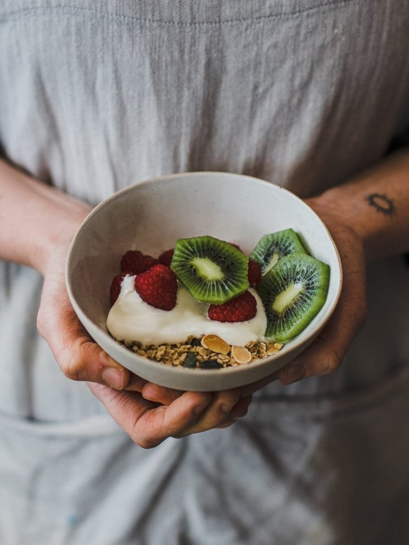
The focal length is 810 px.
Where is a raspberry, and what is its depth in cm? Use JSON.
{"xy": [235, 309], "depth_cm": 44.7}
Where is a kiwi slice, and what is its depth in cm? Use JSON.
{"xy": [293, 295], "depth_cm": 45.5}
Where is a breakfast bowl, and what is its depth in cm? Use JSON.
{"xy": [190, 218], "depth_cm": 50.6}
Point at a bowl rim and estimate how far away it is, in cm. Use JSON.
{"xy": [195, 371], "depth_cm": 39.0}
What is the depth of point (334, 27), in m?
0.469
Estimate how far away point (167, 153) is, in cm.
50.5
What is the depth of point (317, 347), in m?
0.456
